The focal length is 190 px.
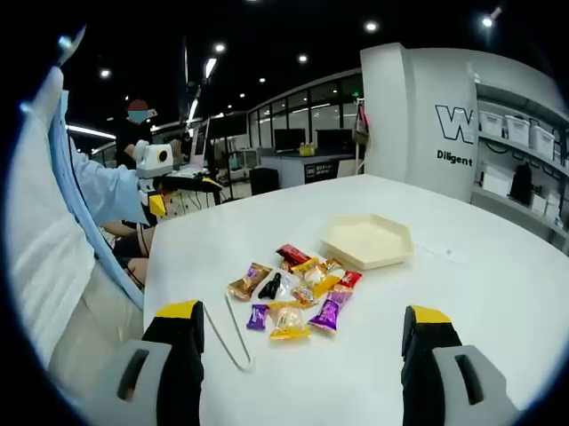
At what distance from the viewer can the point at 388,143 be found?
7.208 ft

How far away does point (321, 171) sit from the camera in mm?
2432

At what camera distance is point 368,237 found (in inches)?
17.00

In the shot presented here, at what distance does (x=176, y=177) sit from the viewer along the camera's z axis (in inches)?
12.92

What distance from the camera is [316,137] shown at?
4203 millimetres

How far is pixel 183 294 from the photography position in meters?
0.284

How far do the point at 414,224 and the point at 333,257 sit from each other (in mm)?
313

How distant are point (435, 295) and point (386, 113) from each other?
2.646m

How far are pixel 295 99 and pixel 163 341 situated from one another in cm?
541.1

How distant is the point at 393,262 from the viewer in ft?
1.042

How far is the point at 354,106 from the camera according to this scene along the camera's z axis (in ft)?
10.179

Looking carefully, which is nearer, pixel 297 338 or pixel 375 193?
pixel 297 338

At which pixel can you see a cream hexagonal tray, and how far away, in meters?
[356, 262], 0.320 meters

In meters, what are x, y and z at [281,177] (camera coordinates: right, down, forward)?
(-0.197, -0.660, 2.745)

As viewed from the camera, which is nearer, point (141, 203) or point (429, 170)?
point (141, 203)

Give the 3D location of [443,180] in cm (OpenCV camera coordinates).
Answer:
(198.6, -55.8, 189.5)

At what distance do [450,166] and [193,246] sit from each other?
108.79 inches

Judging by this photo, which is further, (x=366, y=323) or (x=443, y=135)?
(x=443, y=135)

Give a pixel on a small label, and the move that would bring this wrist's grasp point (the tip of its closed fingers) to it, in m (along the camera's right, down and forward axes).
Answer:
(444, 253), offset (0.349, 0.020, 0.213)
